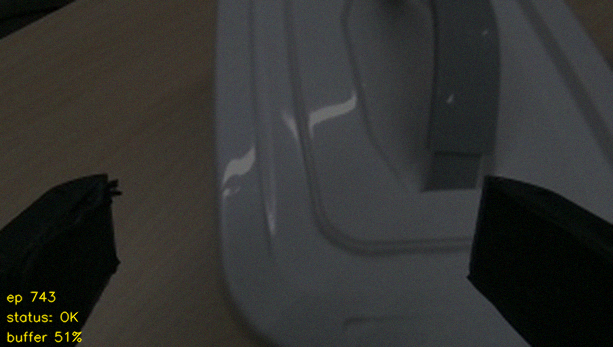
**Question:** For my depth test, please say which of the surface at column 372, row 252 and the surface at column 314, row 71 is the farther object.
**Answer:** The surface at column 314, row 71

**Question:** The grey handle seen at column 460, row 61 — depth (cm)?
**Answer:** 18.4 centimeters

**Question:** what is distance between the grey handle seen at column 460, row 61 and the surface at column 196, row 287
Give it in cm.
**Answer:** 19.9 centimeters

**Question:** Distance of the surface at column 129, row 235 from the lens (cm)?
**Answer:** 29.5 centimeters

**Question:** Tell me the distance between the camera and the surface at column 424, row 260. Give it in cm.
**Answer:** 16.8 centimeters

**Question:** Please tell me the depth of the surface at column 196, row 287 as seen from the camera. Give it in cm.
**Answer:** 28.0 centimeters

